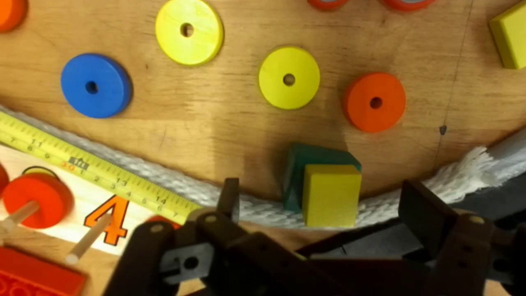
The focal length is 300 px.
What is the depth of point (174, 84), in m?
0.186
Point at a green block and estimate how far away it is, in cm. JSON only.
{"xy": [305, 154], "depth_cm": 18.2}
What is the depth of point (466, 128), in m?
0.196
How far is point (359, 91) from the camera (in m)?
0.177
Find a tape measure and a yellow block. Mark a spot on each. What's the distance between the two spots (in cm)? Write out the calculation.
Tape measure: pixel (22, 137), depth ≈ 17.2 cm
Yellow block: pixel (333, 181), depth ≈ 16.4 cm
Offset across the image ≈ 17.7 cm
Depth offset = 17.2 − 16.4 = 0.8 cm
Straight-line distance = √(offset across the image² + depth offset²) = √(17.7² + 0.8²) = 17.7 cm
